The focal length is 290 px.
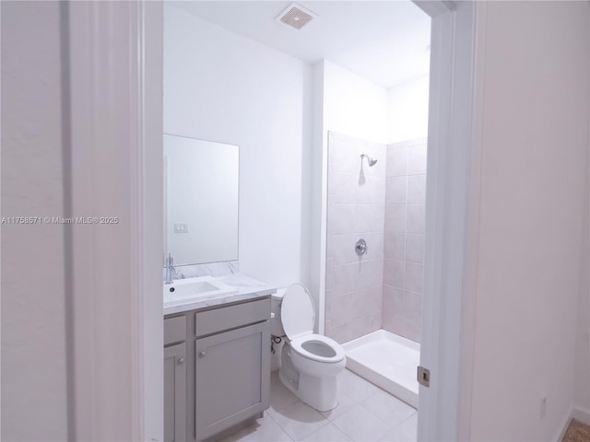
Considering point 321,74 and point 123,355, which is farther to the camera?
point 321,74

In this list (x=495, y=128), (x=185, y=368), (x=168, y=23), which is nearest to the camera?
(x=495, y=128)

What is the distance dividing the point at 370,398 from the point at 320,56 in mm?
2734

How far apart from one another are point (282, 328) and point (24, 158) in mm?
2192

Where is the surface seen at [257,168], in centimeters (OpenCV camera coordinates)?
(-30, -42, 231)

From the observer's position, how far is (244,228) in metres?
2.26

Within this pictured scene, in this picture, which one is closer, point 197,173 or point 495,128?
point 495,128

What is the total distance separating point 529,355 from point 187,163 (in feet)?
7.00

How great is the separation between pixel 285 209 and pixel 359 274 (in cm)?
102

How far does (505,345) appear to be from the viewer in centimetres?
108

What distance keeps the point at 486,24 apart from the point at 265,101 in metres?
1.73

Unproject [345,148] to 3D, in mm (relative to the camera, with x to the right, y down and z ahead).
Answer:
(456, -656, 2656)

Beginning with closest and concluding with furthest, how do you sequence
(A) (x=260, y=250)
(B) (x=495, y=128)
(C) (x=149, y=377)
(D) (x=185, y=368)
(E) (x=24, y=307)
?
1. (E) (x=24, y=307)
2. (C) (x=149, y=377)
3. (B) (x=495, y=128)
4. (D) (x=185, y=368)
5. (A) (x=260, y=250)

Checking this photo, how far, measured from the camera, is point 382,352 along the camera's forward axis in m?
2.84

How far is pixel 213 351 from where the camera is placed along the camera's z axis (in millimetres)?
1624

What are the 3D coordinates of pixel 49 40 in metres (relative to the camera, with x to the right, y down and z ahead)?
(-0.25, -0.18, 0.30)

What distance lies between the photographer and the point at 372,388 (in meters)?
2.32

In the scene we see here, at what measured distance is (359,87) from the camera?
2.76 metres

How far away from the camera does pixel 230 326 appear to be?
1675mm

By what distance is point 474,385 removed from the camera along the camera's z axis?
89 cm

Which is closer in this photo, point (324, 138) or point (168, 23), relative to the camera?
point (168, 23)

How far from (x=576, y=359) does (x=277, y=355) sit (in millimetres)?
2090

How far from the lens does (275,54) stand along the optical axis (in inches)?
92.9
